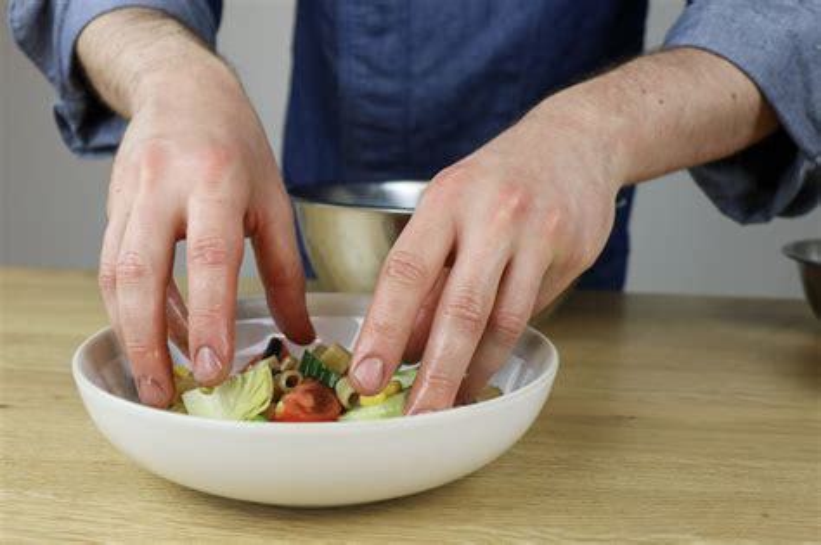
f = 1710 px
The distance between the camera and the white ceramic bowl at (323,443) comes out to 29.1 inches.
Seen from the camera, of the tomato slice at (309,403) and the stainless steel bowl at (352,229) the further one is the stainless steel bowl.
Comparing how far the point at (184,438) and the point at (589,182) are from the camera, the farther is the point at (589,182).
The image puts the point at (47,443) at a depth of 35.0 inches.
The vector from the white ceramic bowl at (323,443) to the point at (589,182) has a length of 9.1 inches.
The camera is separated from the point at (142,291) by 32.7 inches.
